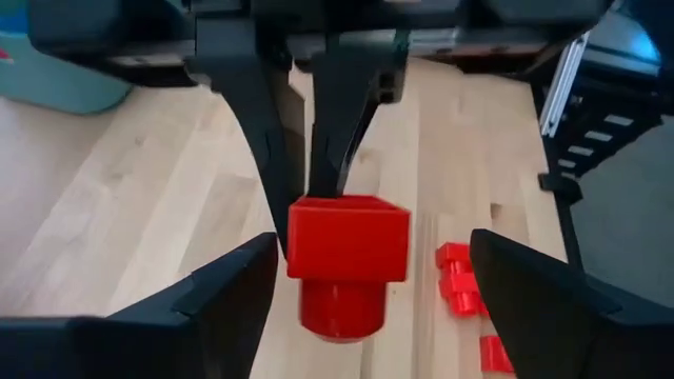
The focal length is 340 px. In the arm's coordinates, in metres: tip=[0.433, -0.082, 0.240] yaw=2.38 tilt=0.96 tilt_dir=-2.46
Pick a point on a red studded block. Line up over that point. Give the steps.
Red studded block: pixel (348, 246)
Going straight down, the gripper lands at: (371, 252)
Offset right in the image ≈ -0.011 m
Offset up in the image ≈ -0.007 m
Image right, in the arm's axes = (cos(yaw), sin(yaw)) = (cos(2.38), sin(2.38)) = (-0.724, 0.690)
Image up, in the arm's axes = (-sin(yaw), cos(yaw)) = (-0.690, -0.724)
Move = offset right · image right + offset up · image up = -0.011 · (-0.724, 0.690) + (-0.007) · (-0.690, -0.724) = (0.013, -0.003) m
New position = tip + move = (0.433, -0.082) + (0.013, -0.003) = (0.446, -0.085) m
Length of the move = √(0.013² + (-0.003)²) = 0.013 m
Already lined up (within 0.02 m)? 0.013 < 0.02, so yes
